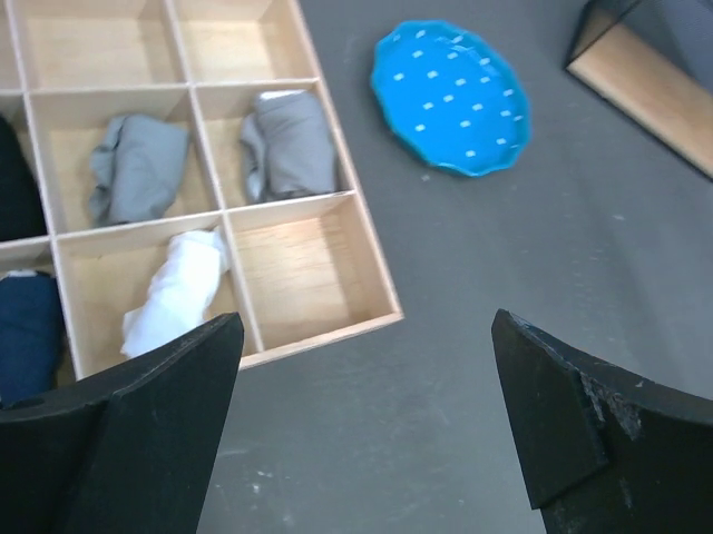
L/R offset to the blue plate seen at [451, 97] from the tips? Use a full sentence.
The left-right offset of the blue plate seen at [451, 97] with respect to the end effector is 3.8 in to the right.
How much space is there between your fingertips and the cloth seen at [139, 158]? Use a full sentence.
Right now, the cloth seen at [139, 158] is 10.3 in from the gripper tips.
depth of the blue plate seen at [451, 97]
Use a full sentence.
The scene depth at the blue plate seen at [451, 97] is 19.4 in.
